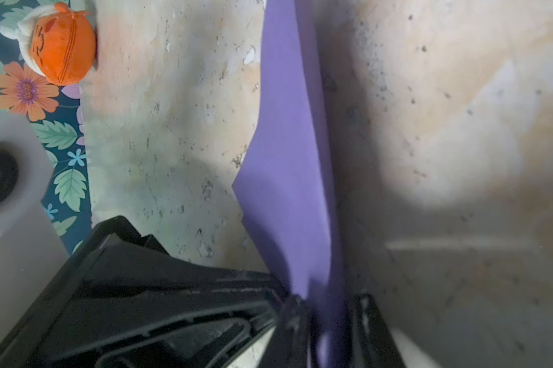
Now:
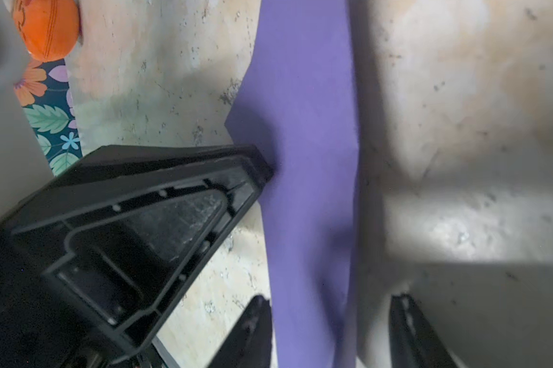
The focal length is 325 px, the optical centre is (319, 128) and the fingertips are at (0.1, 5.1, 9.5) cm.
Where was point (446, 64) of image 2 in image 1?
[474, 197]
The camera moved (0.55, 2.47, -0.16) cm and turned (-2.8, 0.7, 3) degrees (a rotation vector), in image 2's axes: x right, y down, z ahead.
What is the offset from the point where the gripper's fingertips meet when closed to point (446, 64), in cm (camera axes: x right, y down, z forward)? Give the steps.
In image 1: (474, 197)
Lens distortion: small
Without the rotation = (474, 197) rotated by (2.8, -0.7, -3) degrees = (471, 172)
Parallax in y = 172 - 64 = 108 px
Pixels from centre = 172 - 128 = 44 px
Depth = (focal length · move down - pixels from centre · move ahead) / parallax = (325 · 2.47 - 44 · (-0.16)) / 108 = (802.75 - (-7.04)) / 108 = 809.79 / 108 = 7.5 cm
Right of the camera = (x - centre x) · depth / focal length = (446 - 319) · 7.5 / 325 = 2.9 cm
Down from the camera = (y - centre y) · depth / focal length = (64 - 128) · 7.5 / 325 = -1.5 cm
From the fingertips = (right, down, depth) - fingertips = (2.9, -1.5, 7.5) - (0.1, 5.1, 9.5) = (2.8, -6.6, -2.0) cm
Is that point where the fingertips would close? no
